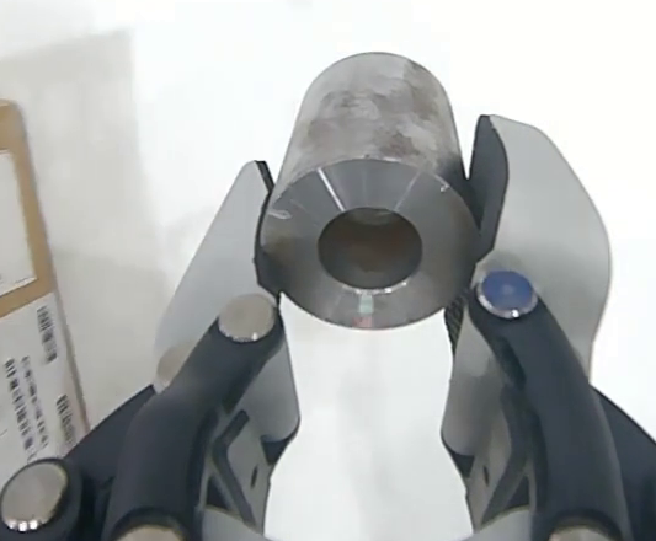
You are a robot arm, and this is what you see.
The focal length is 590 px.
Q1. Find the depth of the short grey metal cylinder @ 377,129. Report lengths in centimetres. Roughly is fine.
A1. 11 centimetres.

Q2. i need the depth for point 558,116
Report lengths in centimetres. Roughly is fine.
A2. 28 centimetres.

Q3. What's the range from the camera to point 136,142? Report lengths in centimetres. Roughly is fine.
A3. 34 centimetres.

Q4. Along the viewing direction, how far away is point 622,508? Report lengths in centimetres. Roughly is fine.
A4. 7 centimetres.

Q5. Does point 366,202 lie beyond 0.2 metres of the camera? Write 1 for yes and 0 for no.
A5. 0

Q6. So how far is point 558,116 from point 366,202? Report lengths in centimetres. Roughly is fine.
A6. 22 centimetres.

